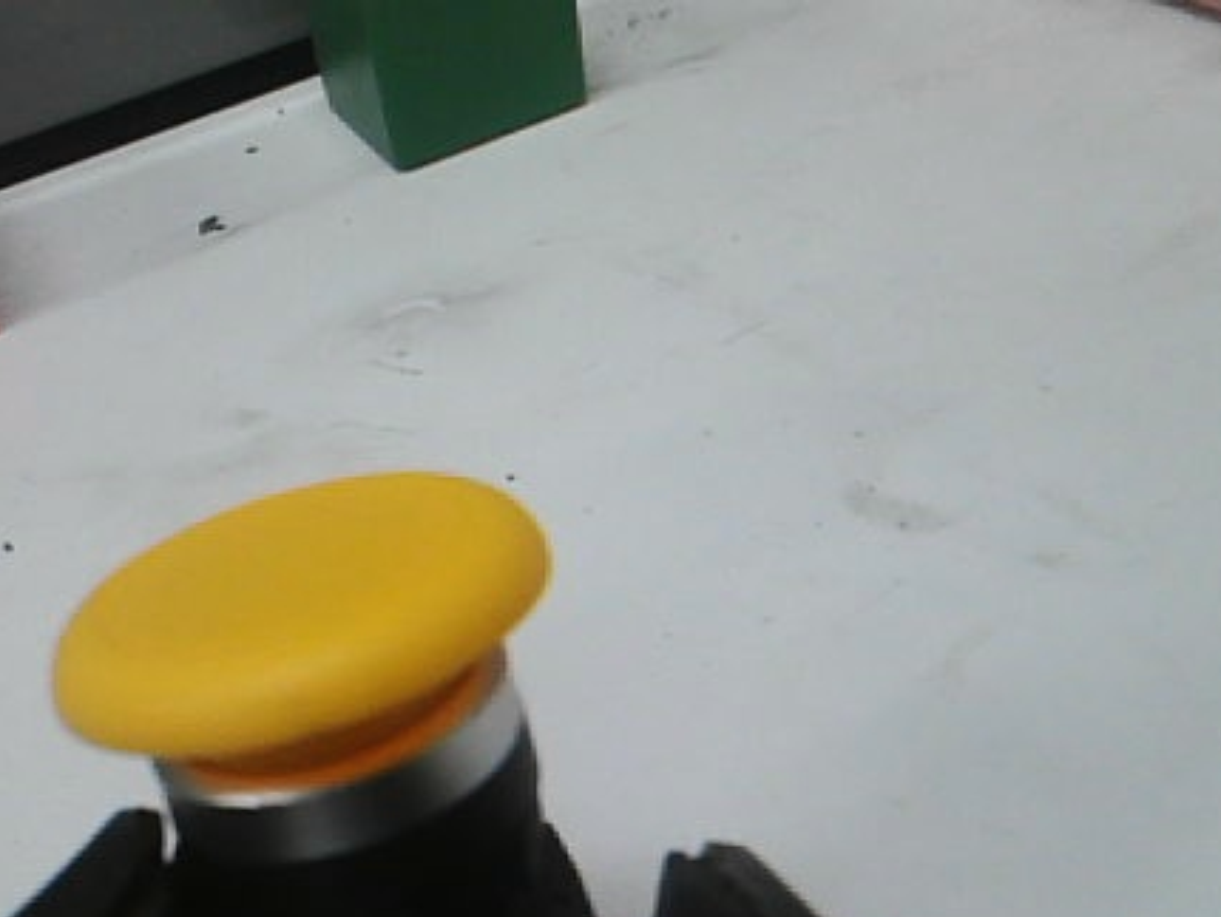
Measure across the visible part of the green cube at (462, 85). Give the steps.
Actual span ≈ 6.1 cm
Opposite edges: (325, 85), (583, 85)
Apparent span = 583 - 325 = 258 px
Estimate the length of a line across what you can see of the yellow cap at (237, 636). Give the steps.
Actual span ≈ 3.8 cm
Opposite edges: (57, 692), (542, 543)
Apparent span = √((542 - 57)² + (692 - 543)²) = 507 px
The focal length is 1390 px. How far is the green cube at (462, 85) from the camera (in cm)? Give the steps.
Depth = focal length × actual span / apparent span = 1390 × 6.1 / 258 = 32.9 cm
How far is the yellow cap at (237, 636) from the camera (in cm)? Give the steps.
Depth = focal length × actual span / apparent span = 1390 × 3.8 / 507 = 10.4 cm
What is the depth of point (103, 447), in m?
0.26
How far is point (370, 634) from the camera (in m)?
0.10
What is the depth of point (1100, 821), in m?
0.16
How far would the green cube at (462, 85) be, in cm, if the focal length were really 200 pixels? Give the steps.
Depth = focal length × actual span / apparent span = 200 × 6.1 / 258 = 4.7 cm
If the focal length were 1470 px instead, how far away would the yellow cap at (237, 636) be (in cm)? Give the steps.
Depth = focal length × actual span / apparent span = 1470 × 3.8 / 507 = 11.0 cm
